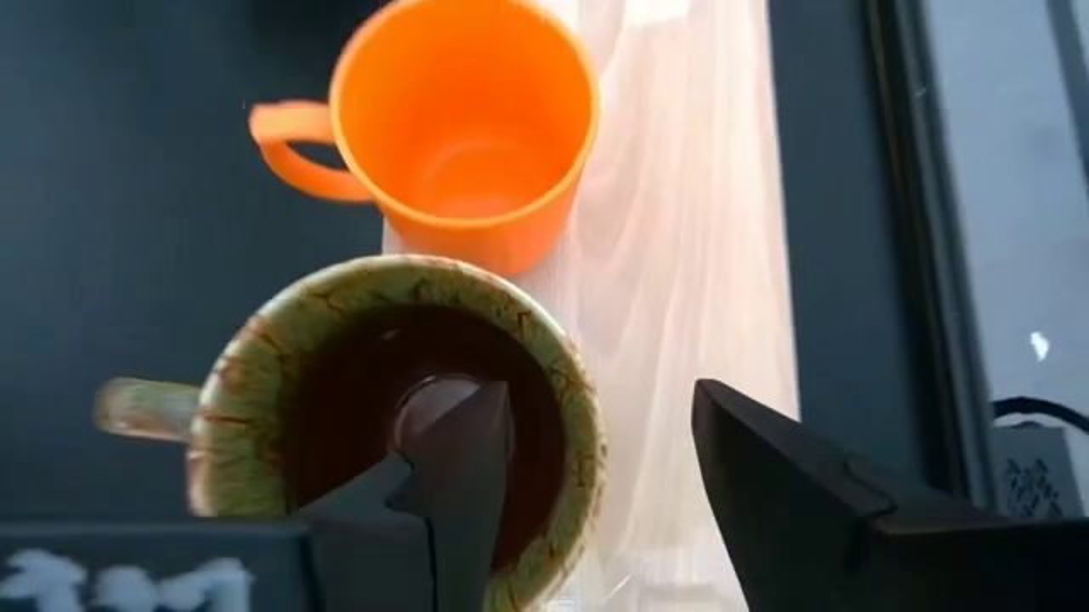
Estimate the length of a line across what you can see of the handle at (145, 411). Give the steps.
Real size ≈ 1.5 cm
Endpoints: (143, 436), (149, 382)
Apparent size = √((149 - 143)² + (436 - 382)²) = 54 px
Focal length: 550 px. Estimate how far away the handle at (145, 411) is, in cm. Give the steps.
Depth = focal length · real size / apparent size = 550 · 1.5 / 54 = 15.3 cm
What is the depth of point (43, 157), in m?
0.301
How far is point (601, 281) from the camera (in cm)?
27.3
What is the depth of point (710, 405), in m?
0.094
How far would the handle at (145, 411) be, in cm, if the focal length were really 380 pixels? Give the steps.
Depth = focal length · real size / apparent size = 380 · 1.5 / 54 = 10.6 cm
